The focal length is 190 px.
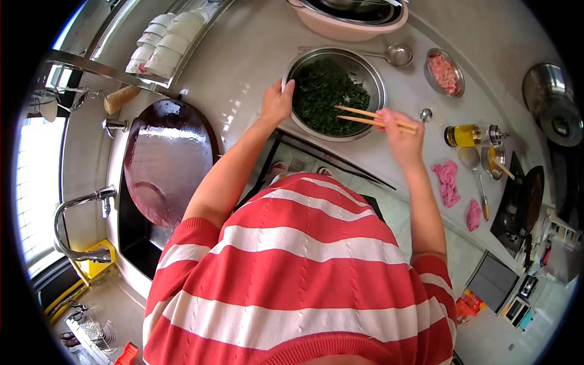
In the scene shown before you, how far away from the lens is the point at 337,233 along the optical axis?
0.229m

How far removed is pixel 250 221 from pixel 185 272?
0.097 meters

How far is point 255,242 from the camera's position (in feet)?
0.617

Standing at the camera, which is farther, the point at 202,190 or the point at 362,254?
the point at 202,190

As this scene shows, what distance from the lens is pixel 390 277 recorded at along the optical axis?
0.566ft

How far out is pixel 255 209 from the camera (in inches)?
8.96

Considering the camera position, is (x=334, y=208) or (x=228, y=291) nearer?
(x=228, y=291)

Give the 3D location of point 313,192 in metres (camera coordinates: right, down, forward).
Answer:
(0.017, 0.003, 0.308)

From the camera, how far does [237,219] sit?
21.2cm

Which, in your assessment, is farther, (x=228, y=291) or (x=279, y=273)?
(x=279, y=273)

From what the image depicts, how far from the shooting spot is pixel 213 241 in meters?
0.214

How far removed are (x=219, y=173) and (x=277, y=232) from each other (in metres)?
0.160

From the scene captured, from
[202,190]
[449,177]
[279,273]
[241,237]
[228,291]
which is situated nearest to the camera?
[228,291]

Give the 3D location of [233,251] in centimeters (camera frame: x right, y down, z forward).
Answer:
(-6.7, 5.9, 16.7)

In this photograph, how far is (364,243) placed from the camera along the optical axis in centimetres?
20.6

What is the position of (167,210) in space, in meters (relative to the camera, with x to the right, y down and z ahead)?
(-0.385, 0.057, 0.430)

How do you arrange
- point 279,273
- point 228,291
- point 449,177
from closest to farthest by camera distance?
point 228,291 → point 279,273 → point 449,177

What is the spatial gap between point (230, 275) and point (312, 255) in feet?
0.284

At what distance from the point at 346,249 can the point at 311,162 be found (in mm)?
1091

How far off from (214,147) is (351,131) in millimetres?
336

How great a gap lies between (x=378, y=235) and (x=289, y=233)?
0.377ft

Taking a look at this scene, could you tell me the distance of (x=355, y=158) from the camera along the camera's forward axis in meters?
0.460

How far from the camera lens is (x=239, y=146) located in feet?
1.043
